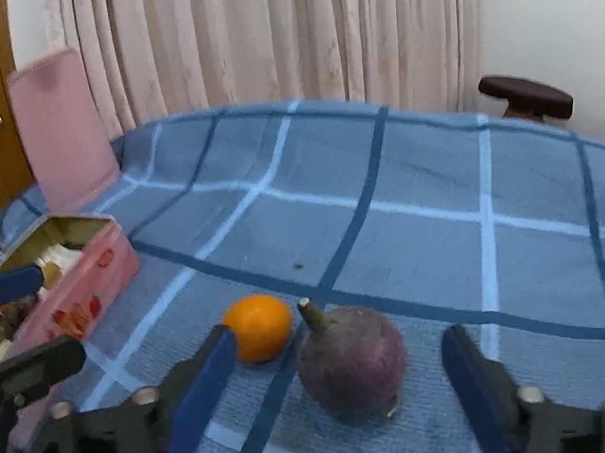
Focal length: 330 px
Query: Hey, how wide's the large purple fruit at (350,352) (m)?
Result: I'd estimate 0.046 metres.
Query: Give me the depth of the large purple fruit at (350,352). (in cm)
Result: Somewhere near 12.2 centimetres.
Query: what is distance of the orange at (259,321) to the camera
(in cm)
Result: About 15.6 centimetres.
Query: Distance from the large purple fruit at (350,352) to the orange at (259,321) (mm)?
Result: My estimate is 56 millimetres.
